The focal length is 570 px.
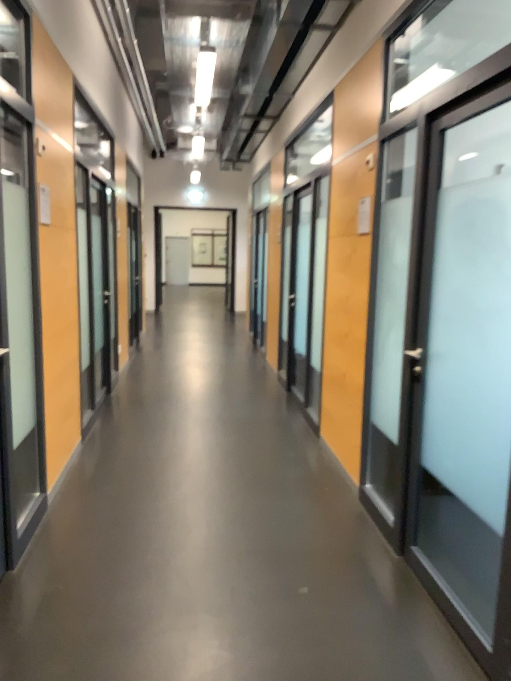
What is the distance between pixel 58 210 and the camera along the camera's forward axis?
3506 mm

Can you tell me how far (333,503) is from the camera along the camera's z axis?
342 centimetres

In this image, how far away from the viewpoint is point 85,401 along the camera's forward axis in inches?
174

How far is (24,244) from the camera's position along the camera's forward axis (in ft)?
8.99

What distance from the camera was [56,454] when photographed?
355cm

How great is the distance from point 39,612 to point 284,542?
3.88 ft

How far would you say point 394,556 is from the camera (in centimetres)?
281

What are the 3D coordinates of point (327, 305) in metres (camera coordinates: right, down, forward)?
(0.48, -0.22, 3.93)

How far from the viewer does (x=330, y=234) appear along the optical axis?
3.73 metres

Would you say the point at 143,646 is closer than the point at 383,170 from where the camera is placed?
Yes

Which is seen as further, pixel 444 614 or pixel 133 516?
pixel 133 516

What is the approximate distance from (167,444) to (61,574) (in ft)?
5.93

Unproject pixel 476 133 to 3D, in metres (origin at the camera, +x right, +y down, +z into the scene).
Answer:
(1.39, -1.30, 3.63)

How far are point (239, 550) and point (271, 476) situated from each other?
995mm

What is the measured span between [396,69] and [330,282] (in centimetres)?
137

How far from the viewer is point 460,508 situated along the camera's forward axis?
3.23 meters

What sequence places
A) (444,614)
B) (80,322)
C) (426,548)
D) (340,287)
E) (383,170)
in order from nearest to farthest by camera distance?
(444,614) < (426,548) < (383,170) < (340,287) < (80,322)

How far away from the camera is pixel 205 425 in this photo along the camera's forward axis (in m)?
4.80

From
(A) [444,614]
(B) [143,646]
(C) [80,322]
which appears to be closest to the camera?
(B) [143,646]

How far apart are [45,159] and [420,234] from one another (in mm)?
2175

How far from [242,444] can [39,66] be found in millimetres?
2817

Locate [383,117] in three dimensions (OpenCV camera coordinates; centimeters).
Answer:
(70, -122, 317)

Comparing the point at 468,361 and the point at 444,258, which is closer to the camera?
the point at 468,361
